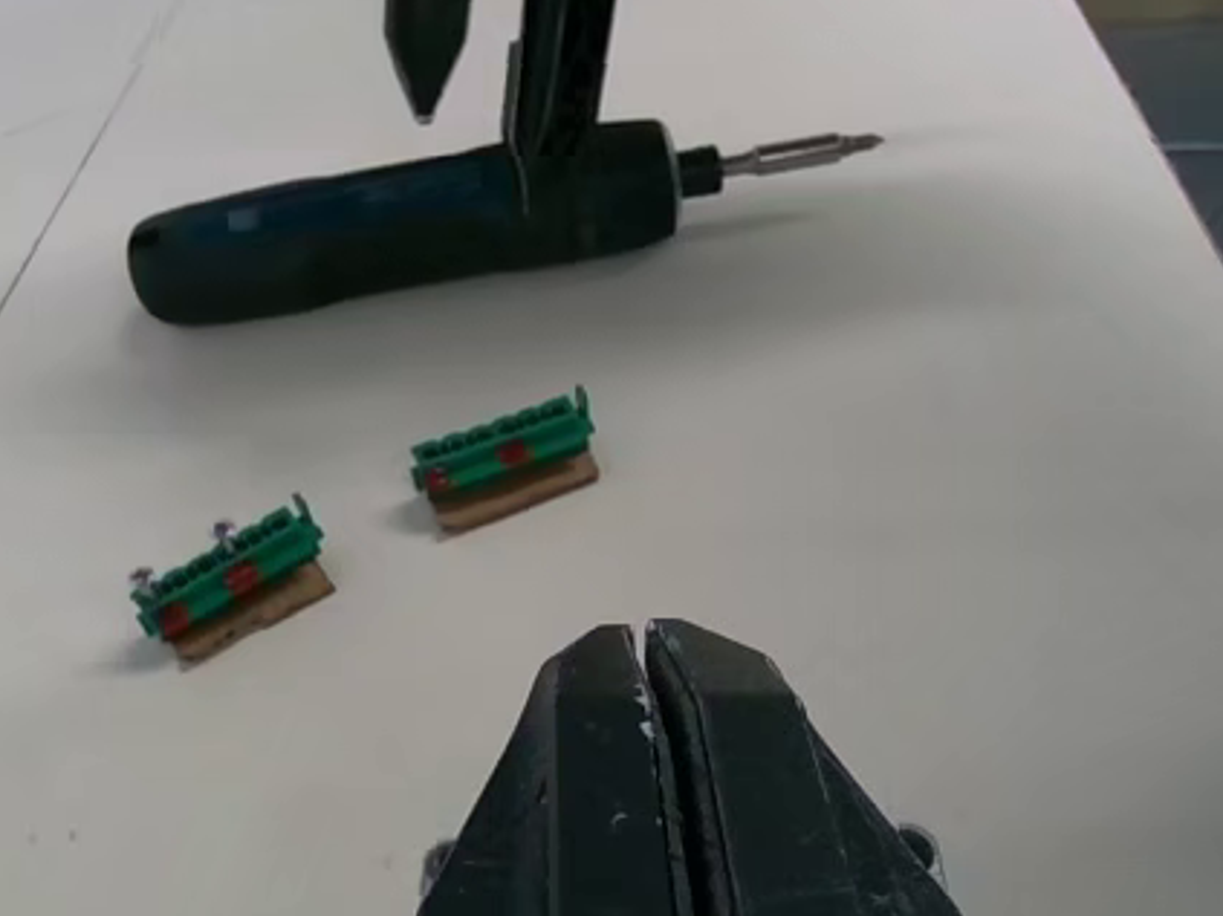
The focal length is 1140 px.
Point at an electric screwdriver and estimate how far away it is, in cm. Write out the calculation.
Pixel: (293, 247)
Edge pixels: (134, 277), (879, 138)
Apparent size = √((879 − 134)² + (277 − 138)²) = 758 px
Actual size ≈ 23.1 cm
Depth = focal length × actual size / apparent size = 1140 × 23.1 / 758 = 34.7 cm
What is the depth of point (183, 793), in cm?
24.0
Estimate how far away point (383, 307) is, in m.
0.34
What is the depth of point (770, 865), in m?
0.06
